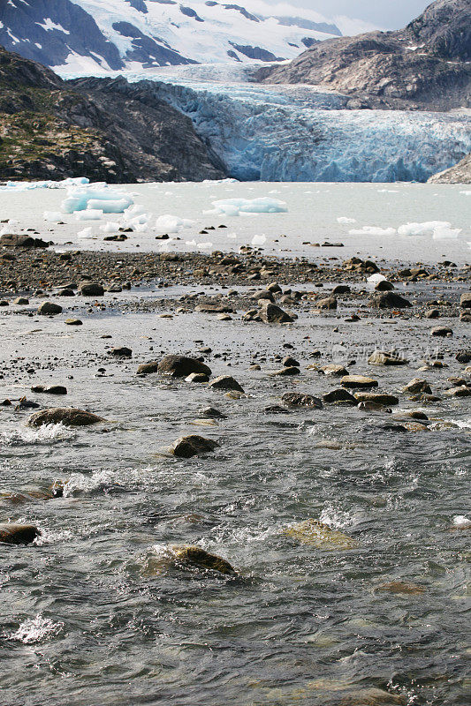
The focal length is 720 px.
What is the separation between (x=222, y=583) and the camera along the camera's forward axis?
12.6 ft

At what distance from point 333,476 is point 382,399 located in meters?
2.30

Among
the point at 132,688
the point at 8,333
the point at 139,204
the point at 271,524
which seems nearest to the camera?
the point at 132,688

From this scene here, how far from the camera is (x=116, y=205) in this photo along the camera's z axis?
40.0m

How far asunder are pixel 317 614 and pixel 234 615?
1.35ft

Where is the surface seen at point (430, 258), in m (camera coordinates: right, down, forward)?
(5.94, -2.89, 21.84)

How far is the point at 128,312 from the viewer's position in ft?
43.7

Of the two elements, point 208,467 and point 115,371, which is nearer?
point 208,467

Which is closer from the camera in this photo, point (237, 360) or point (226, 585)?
point (226, 585)

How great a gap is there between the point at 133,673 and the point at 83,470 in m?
2.58

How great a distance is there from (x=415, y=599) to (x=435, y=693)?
31.3 inches

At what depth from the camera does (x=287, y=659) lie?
315 cm

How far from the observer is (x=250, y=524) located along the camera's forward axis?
182 inches

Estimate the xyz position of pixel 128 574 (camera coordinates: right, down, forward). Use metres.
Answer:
(-0.58, 1.21, 3.91)

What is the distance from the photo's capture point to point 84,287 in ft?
50.4

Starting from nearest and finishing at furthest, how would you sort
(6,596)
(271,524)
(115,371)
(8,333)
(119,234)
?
(6,596)
(271,524)
(115,371)
(8,333)
(119,234)

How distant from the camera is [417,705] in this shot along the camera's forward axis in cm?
284

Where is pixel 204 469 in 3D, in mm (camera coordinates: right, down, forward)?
(-241, 904, 5586)

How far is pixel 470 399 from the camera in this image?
301 inches

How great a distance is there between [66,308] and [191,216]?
24.2 m

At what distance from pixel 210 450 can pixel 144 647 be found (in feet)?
9.24

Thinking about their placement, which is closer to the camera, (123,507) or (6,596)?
(6,596)

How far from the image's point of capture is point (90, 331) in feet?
38.0
